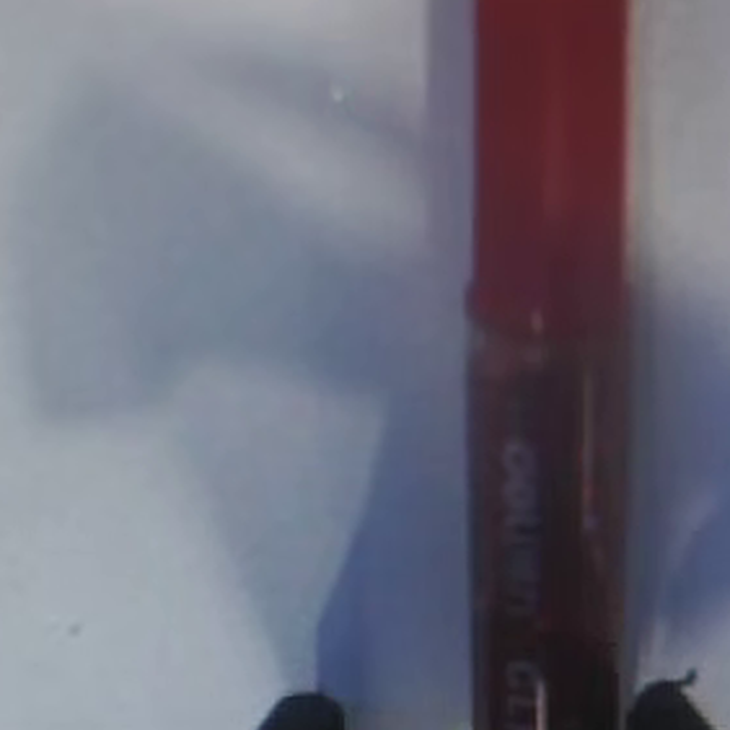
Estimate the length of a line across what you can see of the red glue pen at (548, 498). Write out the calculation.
True size ≈ 1.3 cm
Endpoints: (469, 498), (627, 498)
Apparent size = 627 − 469 = 158 px
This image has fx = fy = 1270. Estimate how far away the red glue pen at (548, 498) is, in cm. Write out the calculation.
Depth = focal length × true size ÷ apparent size = 1270 × 1.3 ÷ 158 = 10.4 cm
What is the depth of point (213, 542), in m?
0.118
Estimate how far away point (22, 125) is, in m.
0.104
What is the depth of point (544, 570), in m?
0.107
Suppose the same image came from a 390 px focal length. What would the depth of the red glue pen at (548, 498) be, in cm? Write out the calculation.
Depth = focal length × true size ÷ apparent size = 390 × 1.3 ÷ 158 = 3.2 cm
